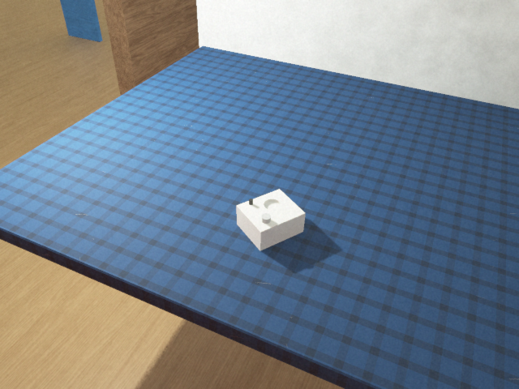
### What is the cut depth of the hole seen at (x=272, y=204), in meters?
0.005 metres.

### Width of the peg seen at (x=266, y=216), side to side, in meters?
0.014 metres.

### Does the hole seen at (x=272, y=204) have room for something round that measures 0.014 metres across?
Yes.

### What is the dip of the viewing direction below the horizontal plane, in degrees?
39°.

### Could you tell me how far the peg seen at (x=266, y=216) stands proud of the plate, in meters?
0.008 metres.

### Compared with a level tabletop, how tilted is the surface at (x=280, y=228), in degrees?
89°.

